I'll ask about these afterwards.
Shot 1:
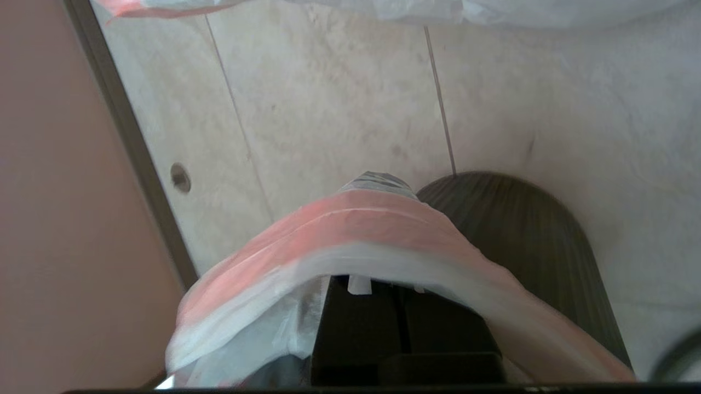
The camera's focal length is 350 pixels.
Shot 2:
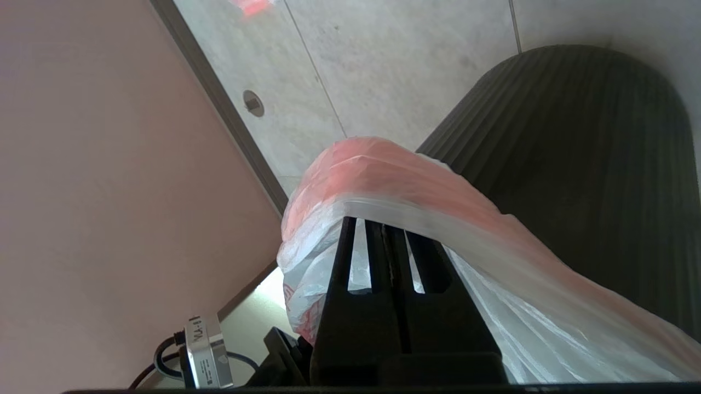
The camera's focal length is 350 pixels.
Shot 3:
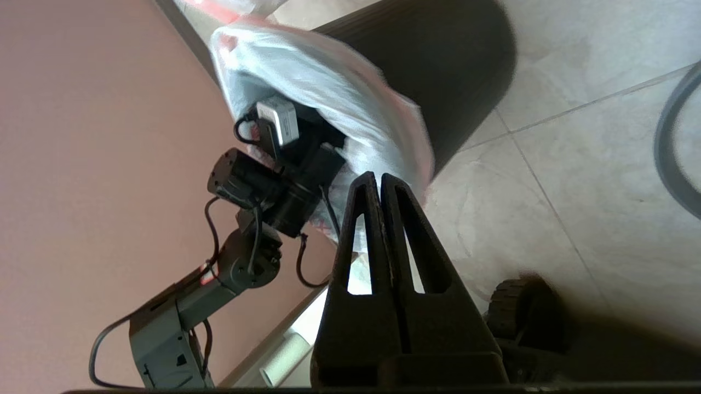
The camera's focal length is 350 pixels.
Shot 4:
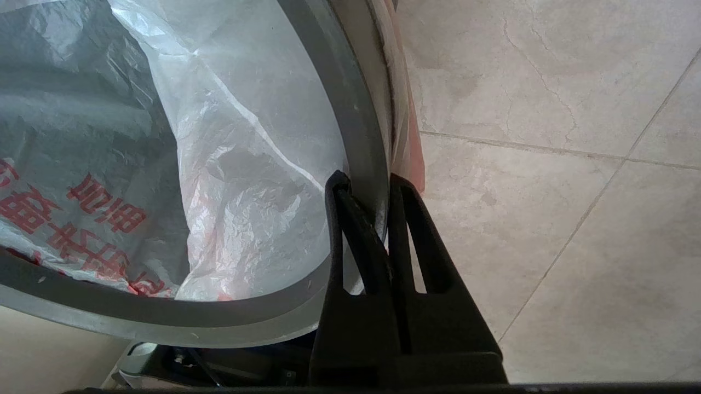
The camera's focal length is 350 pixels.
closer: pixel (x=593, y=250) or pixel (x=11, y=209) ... pixel (x=11, y=209)
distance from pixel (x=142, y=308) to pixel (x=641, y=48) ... 41.2 cm
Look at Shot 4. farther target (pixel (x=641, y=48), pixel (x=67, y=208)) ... pixel (x=641, y=48)
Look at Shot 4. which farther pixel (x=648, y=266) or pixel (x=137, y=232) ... pixel (x=648, y=266)
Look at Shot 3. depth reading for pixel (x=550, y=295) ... 61.7 cm
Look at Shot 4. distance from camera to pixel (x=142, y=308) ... 19.9 cm
